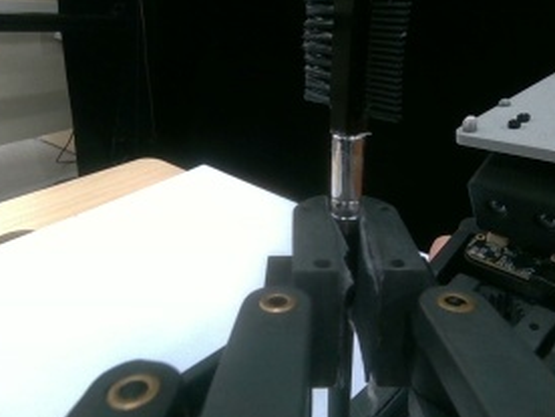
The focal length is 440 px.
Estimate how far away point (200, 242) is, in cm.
43.7
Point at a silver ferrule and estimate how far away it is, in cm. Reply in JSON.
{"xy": [348, 144], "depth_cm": 9.0}
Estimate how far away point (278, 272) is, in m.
0.086
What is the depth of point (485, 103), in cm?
95.0
